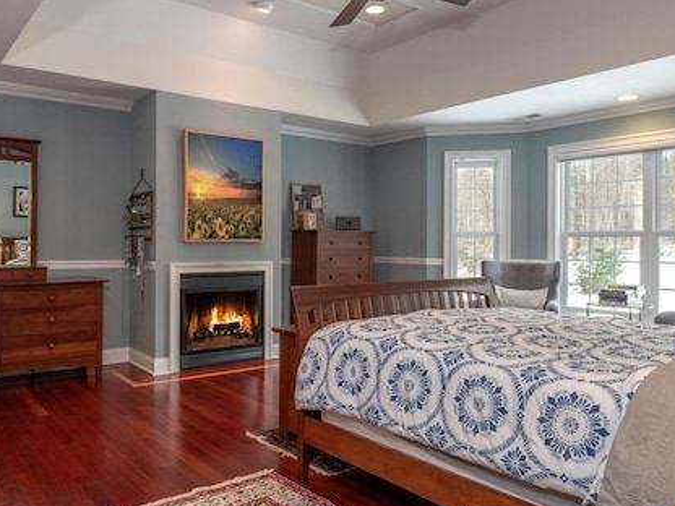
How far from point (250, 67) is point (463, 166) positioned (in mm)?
2801

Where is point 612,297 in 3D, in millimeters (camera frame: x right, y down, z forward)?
(2538, 411, 5710)

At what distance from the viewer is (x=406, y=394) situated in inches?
92.8

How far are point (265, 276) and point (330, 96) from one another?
2.07 metres

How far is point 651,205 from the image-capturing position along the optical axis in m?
5.88

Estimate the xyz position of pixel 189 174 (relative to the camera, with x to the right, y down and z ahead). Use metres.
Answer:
(-1.32, -0.70, 5.00)

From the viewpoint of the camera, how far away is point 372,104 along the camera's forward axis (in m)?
6.44

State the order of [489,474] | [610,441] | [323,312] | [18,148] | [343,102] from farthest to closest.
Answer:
1. [343,102]
2. [18,148]
3. [323,312]
4. [489,474]
5. [610,441]

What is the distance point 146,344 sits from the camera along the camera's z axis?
5031mm

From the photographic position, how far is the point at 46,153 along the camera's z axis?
4.82 meters

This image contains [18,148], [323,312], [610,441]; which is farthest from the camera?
[18,148]

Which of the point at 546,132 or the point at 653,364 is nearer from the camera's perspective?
the point at 653,364

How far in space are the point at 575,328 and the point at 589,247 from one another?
12.4ft

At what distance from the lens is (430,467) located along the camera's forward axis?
7.57 feet

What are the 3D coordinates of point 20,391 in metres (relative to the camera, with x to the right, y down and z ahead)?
(-2.43, 1.06, 4.21)

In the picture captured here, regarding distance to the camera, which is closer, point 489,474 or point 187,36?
point 489,474

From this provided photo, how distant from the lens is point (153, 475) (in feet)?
9.23

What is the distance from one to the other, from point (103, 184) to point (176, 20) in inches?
63.3

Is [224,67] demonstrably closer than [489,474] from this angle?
No

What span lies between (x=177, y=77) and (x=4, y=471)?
3453 mm

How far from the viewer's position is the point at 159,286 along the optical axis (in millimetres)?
4906

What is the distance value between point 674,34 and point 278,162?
330 cm

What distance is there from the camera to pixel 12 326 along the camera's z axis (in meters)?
4.20
